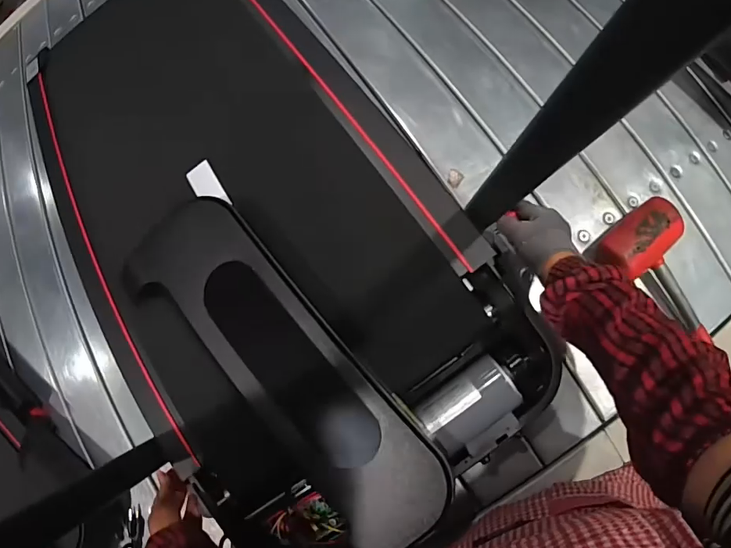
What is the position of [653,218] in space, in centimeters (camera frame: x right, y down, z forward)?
(36.7, -7.5, 53.5)

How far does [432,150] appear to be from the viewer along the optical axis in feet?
2.19

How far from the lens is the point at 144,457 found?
21.32 inches

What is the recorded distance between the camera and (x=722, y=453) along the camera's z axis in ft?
0.75

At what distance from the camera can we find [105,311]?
0.60 metres

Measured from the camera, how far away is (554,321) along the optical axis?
1.443 feet

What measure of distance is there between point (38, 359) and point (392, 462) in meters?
0.66

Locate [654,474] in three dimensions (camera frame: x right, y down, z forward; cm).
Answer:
(21.2, 15.0, 28.9)

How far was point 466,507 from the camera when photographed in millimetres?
564

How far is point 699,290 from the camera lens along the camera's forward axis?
571mm

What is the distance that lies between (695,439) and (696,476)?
0.093ft

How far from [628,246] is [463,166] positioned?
9.98 inches

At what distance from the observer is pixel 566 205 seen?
2.065 feet

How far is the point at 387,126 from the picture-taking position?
61.1 centimetres

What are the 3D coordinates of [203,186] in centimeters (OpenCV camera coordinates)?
(-21.8, -11.7, 61.2)
